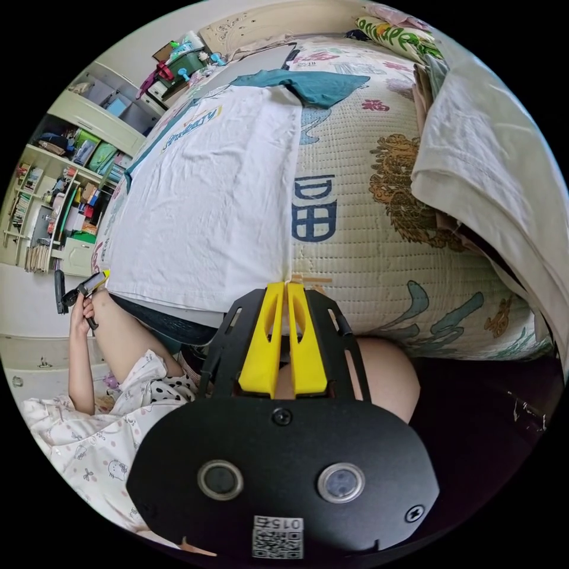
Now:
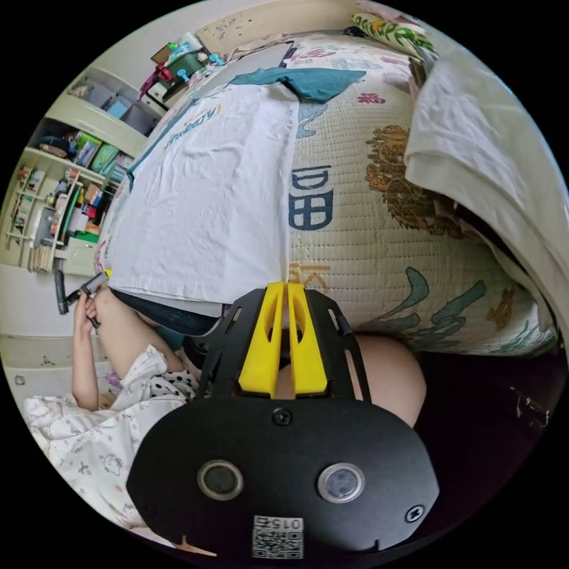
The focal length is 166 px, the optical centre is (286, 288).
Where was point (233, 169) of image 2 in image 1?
[235, 174]
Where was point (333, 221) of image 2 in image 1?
[337, 234]
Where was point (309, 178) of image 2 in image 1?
[312, 188]
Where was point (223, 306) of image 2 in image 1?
[225, 314]
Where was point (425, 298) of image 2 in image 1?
[425, 310]
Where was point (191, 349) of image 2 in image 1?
[189, 354]
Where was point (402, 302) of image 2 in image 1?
[402, 314]
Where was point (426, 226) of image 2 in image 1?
[428, 239]
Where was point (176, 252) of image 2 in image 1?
[175, 259]
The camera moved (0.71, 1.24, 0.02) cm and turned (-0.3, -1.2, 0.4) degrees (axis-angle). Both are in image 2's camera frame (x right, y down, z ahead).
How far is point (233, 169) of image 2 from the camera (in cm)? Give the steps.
Same point in image 1: (235, 174)
Lens distortion: too large to triangulate
Estimated depth: about 21.6 cm
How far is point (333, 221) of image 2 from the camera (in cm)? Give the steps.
Same point in image 1: (337, 234)
Lens distortion: small
With the camera's turn undone = (337, 234) rotated by (0.3, 1.2, -0.4) degrees = (341, 232)
Shift in y = 232 - 221 = 11 px
Pixels from centre = 232 - 288 = -56 px
Depth = (focal length * move down - pixels from centre * move ahead) / shift = (166 * 1.24 - (-56) * 0.02) / 11 = (205.84 - (-1.12)) / 11 = 206.96 / 11 = 18.8 cm
